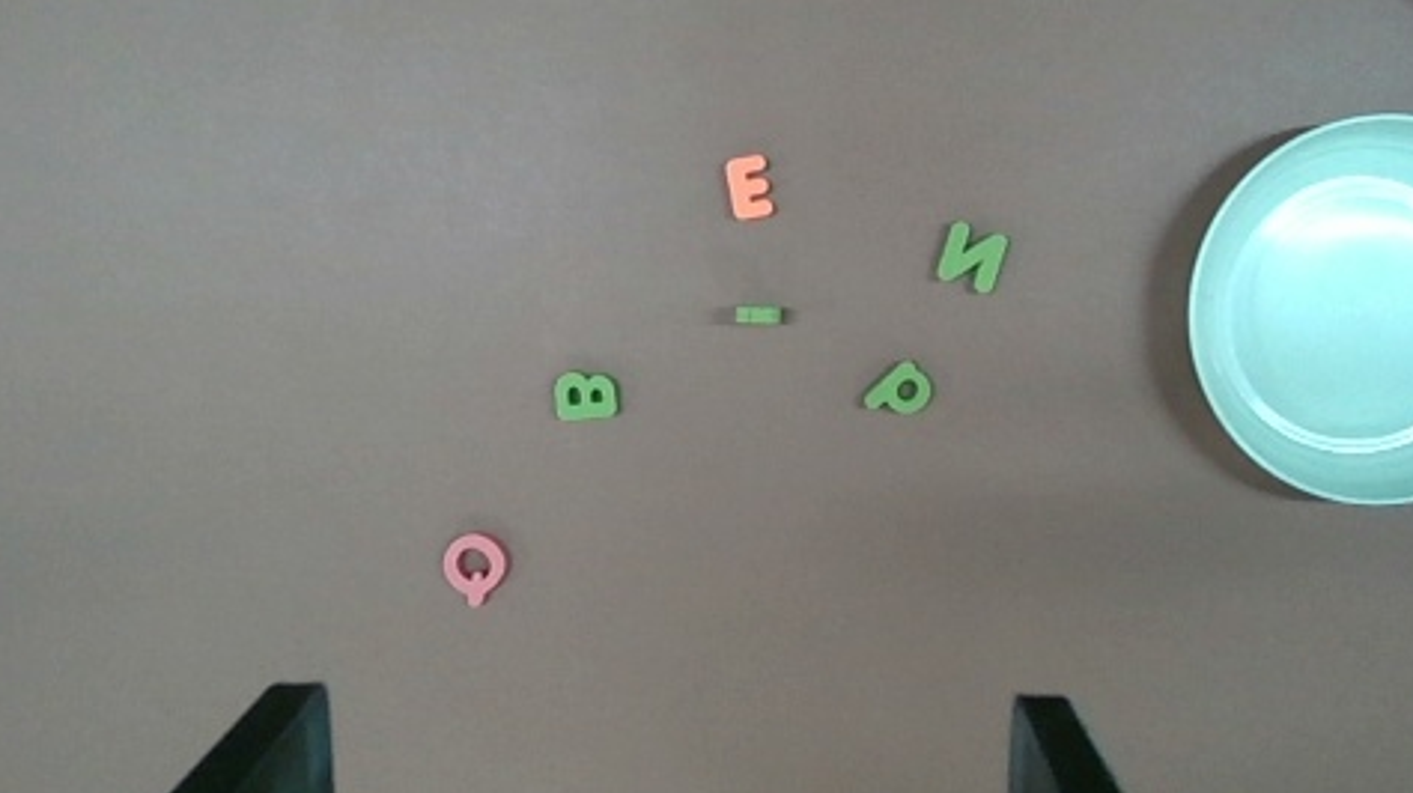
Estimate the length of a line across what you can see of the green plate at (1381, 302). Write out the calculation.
True size ≈ 19.6 cm
Opposite edges: (1384, 117), (1384, 502)
Apparent size = 502 - 117 = 385 px
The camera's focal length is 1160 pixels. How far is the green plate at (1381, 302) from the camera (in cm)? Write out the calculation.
Depth = focal length * true size / apparent size = 1160 * 19.6 / 385 = 59.1 cm
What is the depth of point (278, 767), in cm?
13.3
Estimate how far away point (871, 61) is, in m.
0.60
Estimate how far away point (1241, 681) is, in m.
0.62
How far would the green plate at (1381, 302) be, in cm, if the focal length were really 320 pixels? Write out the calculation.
Depth = focal length * true size / apparent size = 320 * 19.6 / 385 = 16.3 cm
